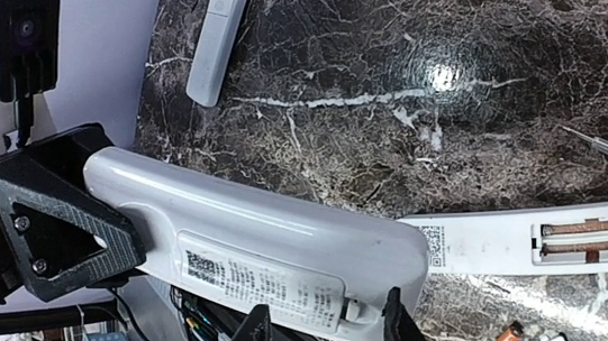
<question>From the camera's viewpoint, on which side of the remote is the orange battery at pixel (x=511, y=337) located: right or left?</question>
<answer>Right</answer>
<question>If this image were projected onto a thin translucent screen, which side of the remote would the orange battery at pixel (x=511, y=337) seem to be on, left or right, to someone standing behind the screen?</question>
<answer>Left</answer>
<question>With y measured downward from the top of the image, whose center has the higher y number, the orange battery at pixel (x=511, y=337) or the remote?</question>
<answer>The orange battery</answer>
<question>Tearing strips off a print of this image starting at its bottom, which of the remote or the orange battery at pixel (x=511, y=337) is torn away first?</question>
<answer>The orange battery</answer>
